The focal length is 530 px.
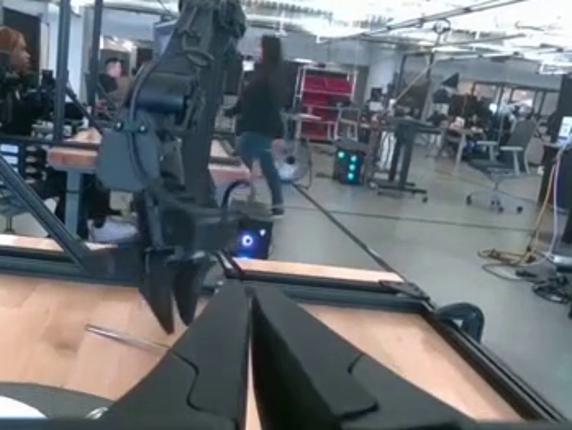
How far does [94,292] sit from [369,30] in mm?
4617

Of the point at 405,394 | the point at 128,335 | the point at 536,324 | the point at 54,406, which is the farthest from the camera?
the point at 536,324

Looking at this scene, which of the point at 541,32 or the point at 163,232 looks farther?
the point at 541,32

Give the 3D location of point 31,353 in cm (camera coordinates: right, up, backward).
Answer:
(-27.9, -15.3, -54.2)

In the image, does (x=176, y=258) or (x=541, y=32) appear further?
(x=541, y=32)

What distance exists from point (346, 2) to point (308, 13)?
0.333 meters

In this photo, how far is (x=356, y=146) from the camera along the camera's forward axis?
5.025 meters

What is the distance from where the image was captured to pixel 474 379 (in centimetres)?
65.8

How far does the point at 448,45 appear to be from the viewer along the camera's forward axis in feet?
16.541

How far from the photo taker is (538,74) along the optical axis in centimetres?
517.7

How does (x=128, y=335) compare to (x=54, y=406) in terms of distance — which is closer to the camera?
(x=54, y=406)

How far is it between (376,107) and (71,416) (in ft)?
16.070

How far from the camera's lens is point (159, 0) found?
4.407 metres

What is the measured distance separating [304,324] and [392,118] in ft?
16.843

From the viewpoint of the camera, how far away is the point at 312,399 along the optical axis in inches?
2.72

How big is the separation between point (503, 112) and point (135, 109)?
16.916 ft

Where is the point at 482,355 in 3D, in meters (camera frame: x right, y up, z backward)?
(0.238, -0.174, -0.698)

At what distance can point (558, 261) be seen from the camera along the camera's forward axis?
3.869 meters

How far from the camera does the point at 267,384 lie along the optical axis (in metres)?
0.091

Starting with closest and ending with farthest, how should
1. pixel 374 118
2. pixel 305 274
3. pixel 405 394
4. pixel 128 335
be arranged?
pixel 405 394, pixel 128 335, pixel 305 274, pixel 374 118

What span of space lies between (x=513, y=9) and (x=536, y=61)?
0.518 m

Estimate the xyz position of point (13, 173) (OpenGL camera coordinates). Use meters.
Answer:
(-0.401, 0.063, -0.726)

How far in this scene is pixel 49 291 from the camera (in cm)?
69.1
